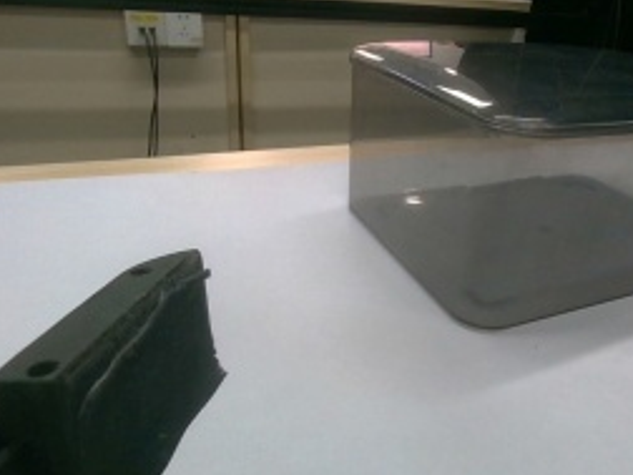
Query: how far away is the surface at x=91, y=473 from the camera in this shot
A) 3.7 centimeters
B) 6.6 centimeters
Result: B
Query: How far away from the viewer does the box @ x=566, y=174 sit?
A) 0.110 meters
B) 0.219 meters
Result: B
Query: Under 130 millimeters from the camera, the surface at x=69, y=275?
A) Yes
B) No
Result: B
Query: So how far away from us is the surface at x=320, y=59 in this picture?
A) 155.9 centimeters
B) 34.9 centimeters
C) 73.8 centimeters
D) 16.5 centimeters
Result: A
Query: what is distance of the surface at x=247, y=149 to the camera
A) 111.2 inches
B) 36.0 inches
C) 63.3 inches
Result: C
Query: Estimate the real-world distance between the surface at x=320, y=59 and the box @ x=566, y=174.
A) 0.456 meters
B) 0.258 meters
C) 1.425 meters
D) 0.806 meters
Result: C
